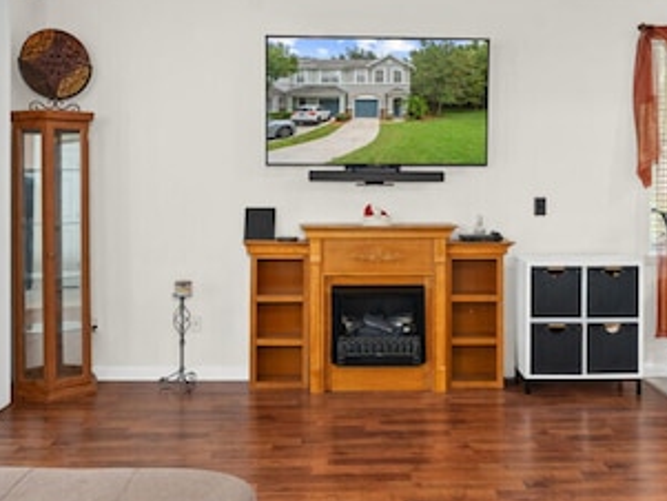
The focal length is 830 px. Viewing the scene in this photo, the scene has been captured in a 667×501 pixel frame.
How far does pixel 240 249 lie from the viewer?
17.4 feet

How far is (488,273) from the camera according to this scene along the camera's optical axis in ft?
17.2

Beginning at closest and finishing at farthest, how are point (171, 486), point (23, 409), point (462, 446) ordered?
1. point (171, 486)
2. point (462, 446)
3. point (23, 409)

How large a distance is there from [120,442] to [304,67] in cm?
244

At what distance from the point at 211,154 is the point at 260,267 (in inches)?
30.6

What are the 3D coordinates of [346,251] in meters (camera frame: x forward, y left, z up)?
(5.00, -0.09, 0.00)

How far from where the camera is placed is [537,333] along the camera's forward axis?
16.1 ft

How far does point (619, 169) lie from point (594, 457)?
7.15 ft

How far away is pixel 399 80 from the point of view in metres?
5.15

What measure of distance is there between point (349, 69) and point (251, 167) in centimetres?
87

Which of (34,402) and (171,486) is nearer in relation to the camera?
(171,486)

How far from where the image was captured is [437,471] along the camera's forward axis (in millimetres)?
3625

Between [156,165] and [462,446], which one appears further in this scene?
[156,165]

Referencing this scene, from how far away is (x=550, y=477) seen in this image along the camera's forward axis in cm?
353

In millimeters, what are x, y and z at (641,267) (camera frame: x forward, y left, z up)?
(4938, -1863, -98)

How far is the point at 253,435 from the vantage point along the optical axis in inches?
165

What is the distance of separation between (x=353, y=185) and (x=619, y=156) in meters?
1.73

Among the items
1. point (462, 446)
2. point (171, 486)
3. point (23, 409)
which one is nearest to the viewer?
point (171, 486)

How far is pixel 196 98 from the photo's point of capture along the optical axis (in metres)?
5.24

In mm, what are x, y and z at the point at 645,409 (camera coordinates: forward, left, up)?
(4575, -1733, -873)

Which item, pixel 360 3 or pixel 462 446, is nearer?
pixel 462 446

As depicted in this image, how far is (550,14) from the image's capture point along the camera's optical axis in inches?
204

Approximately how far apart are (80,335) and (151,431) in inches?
41.4
